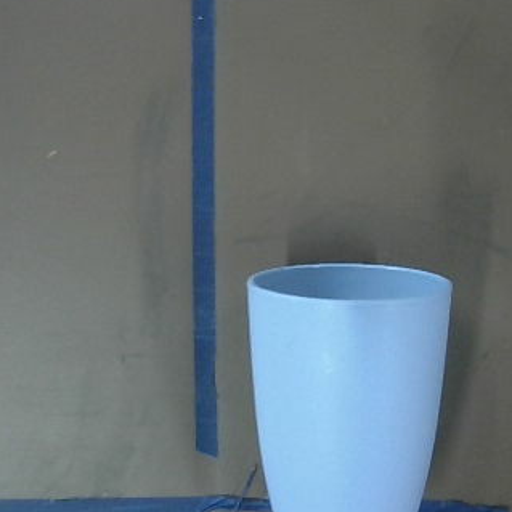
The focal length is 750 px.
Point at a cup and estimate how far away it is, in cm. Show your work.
Location: (349, 337)
Opposite edges: (257, 414), (438, 414)
Apparent size = 438 - 257 = 181 px
Physical size ≈ 6.8 cm
Depth = focal length · physical size / apparent size = 750 · 6.8 / 181 = 28.2 cm
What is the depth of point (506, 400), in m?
0.332
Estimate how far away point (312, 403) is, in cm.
26.7
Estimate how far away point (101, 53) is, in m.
0.321
